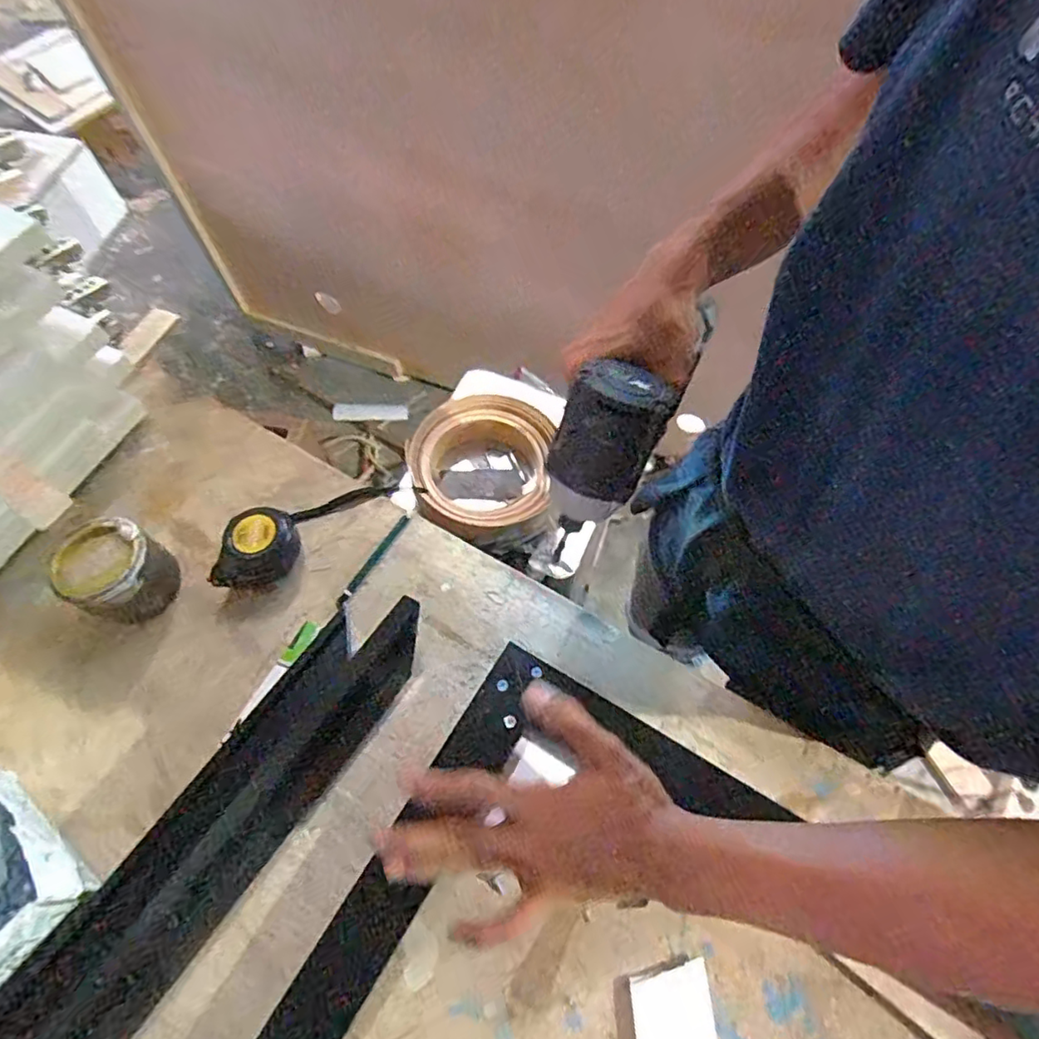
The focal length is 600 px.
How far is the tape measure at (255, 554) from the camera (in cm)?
50.7
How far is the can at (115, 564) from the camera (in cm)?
49.4
